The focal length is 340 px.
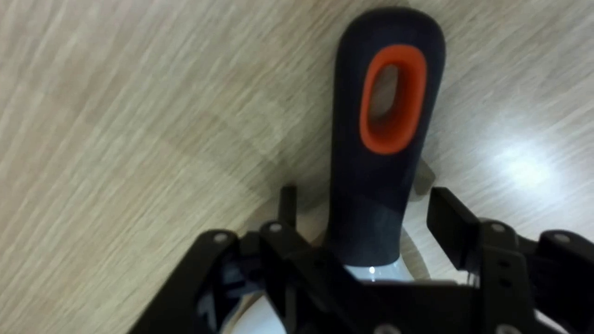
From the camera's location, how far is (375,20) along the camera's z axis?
0.359ft

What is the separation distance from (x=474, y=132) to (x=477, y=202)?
4.2 centimetres

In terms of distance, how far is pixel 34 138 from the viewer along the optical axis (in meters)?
0.15

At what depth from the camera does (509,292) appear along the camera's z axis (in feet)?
0.27

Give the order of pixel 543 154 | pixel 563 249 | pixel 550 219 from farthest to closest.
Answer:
pixel 550 219 → pixel 543 154 → pixel 563 249

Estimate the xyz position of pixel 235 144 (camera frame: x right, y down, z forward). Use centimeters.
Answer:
(-2.9, -1.1, 15.1)

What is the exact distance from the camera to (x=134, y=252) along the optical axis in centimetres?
18.8

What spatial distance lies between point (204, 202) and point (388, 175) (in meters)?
0.09

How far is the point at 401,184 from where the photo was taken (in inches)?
5.37

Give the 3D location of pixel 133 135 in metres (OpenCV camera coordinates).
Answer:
(-0.072, -0.014, 0.148)

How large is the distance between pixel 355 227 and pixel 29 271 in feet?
0.62

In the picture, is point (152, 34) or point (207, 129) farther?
point (207, 129)

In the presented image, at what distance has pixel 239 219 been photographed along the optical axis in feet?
0.58

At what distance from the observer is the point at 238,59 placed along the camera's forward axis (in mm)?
130

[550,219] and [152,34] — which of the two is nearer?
[152,34]

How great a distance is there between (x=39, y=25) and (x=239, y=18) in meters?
0.07

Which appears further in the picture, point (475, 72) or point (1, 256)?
point (1, 256)

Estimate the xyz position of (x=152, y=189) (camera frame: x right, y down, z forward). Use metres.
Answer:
(-0.071, 0.010, 0.164)

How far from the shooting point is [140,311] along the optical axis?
0.22 meters

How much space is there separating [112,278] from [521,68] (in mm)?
232

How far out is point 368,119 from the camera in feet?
0.46

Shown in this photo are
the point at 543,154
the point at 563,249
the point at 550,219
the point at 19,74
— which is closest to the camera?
the point at 563,249

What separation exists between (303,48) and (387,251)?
0.309ft
